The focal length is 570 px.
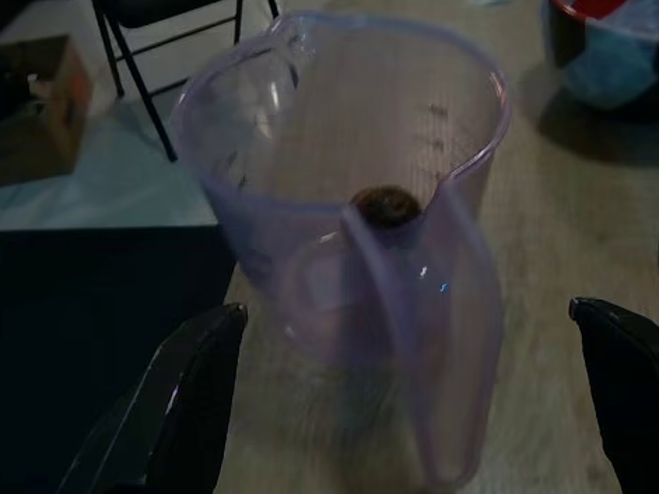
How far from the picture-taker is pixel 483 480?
200mm

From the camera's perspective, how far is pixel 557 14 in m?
0.291

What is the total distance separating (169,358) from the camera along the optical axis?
0.085 meters

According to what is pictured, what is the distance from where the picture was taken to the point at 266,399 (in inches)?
9.17

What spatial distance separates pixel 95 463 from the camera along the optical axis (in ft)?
0.224

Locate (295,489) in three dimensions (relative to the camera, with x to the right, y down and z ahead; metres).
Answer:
(-0.012, 0.086, 0.208)

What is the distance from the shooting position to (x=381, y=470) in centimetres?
20.8

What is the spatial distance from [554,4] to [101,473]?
12.18 inches

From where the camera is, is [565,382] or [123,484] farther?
[565,382]

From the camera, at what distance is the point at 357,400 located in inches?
8.96

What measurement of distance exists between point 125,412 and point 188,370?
10 millimetres

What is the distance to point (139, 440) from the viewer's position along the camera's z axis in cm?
7.0

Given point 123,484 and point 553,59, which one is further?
point 553,59

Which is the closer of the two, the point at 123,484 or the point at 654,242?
the point at 123,484

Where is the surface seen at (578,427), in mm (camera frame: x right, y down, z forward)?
(93, 67, 208)

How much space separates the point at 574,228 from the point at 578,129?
0.085 metres
